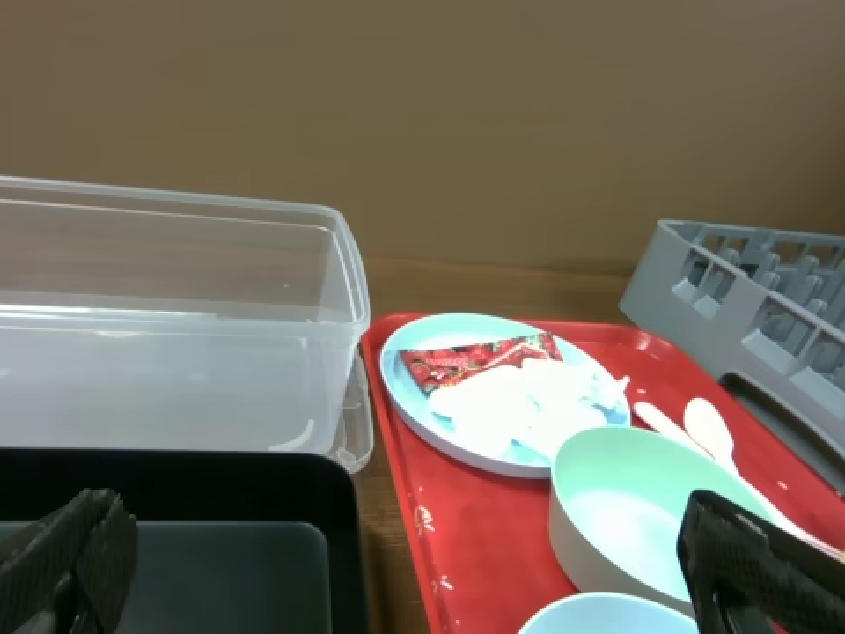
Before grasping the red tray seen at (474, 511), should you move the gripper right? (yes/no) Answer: yes
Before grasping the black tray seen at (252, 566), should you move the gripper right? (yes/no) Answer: no
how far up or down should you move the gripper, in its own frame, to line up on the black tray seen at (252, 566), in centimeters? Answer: 16 centimeters down
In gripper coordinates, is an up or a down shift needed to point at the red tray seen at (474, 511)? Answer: down
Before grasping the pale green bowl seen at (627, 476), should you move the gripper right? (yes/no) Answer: yes
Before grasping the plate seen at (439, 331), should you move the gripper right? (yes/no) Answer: yes
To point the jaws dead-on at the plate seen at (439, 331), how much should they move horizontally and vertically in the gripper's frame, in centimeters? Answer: 3 centimeters right / 14 centimeters down
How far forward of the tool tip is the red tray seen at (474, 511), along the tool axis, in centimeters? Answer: about 18 centimeters
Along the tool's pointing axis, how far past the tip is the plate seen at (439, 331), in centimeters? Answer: about 35 centimeters
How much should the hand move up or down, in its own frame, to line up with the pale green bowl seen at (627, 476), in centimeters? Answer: 16 centimeters down
